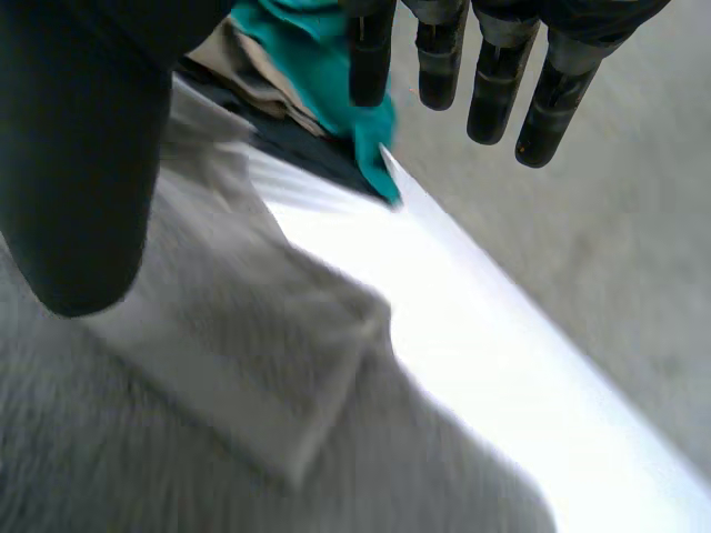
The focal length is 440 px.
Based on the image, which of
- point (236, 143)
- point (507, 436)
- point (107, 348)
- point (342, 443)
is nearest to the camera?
point (107, 348)

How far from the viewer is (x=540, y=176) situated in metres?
0.667

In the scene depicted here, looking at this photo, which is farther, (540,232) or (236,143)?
(540,232)

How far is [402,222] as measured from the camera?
535 mm

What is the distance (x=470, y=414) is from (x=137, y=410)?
219 mm

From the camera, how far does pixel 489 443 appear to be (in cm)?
28.7

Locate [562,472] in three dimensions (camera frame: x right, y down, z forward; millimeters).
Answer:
(156, 155, 320)

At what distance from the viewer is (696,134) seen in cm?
54.9

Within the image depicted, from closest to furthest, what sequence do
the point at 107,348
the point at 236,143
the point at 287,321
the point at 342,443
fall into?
the point at 107,348
the point at 342,443
the point at 287,321
the point at 236,143

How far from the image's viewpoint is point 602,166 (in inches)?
24.16

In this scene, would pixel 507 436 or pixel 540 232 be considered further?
pixel 540 232

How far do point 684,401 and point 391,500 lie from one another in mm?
526

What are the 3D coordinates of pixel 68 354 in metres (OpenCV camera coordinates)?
(-0.106, 0.034, 0.162)

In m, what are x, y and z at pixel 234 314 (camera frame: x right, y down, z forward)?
(-0.061, 0.027, 0.229)

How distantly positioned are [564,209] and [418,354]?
0.445 m

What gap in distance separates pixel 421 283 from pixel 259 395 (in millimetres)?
249

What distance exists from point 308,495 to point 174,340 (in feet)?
0.290

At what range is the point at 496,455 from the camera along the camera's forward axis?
11.09 inches

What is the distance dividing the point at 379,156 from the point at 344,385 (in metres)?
0.372

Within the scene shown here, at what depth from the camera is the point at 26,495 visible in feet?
0.412

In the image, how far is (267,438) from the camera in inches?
7.36

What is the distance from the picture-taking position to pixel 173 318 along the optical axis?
0.206 metres

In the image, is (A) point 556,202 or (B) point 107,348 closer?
(B) point 107,348
